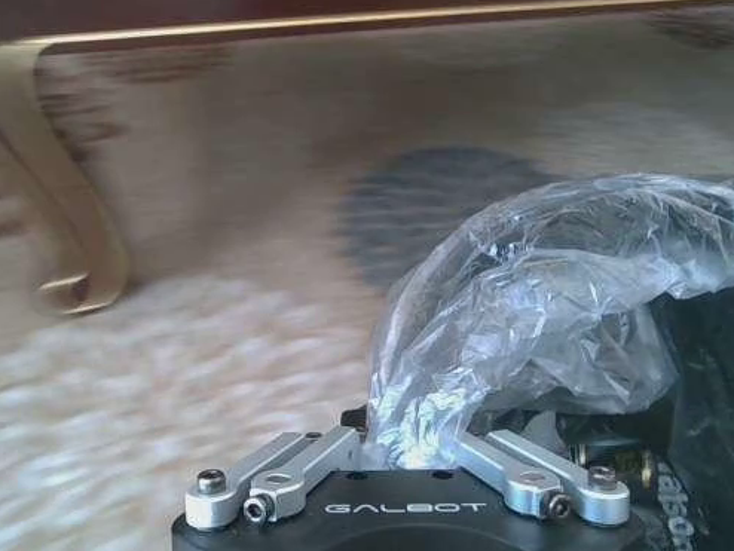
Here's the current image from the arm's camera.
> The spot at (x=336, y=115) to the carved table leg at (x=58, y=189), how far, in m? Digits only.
0.528
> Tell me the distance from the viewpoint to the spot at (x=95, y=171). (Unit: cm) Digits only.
84.7
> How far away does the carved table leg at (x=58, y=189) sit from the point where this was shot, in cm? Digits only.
54.8
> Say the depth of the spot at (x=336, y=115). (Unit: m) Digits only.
0.980
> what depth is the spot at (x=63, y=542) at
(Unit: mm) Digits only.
489
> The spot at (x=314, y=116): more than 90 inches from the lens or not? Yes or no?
No
